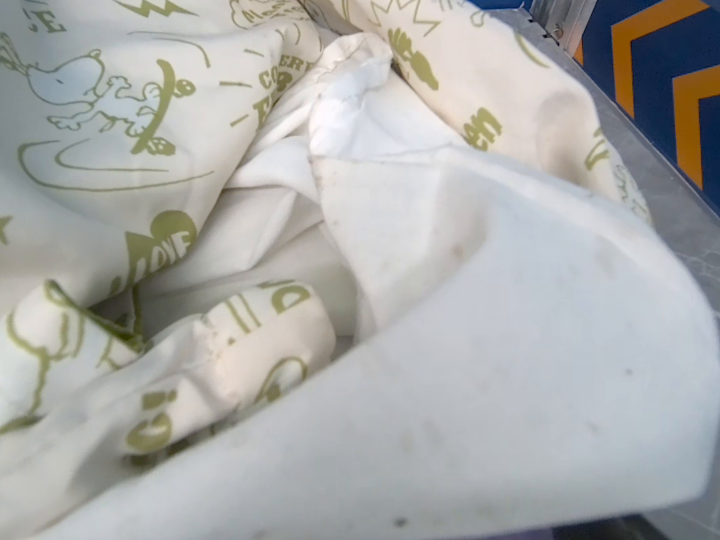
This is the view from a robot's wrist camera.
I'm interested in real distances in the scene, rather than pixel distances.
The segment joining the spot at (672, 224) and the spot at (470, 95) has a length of 167 mm.
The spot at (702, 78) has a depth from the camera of 330 mm.
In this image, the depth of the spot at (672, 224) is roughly 253 mm.
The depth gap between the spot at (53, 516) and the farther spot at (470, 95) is 90 mm.
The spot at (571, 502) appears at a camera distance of 72 mm.
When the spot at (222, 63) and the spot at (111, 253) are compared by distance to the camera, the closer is the spot at (111, 253).
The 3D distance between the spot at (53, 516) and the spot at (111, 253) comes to 59 mm.
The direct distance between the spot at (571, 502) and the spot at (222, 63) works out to 149 mm.
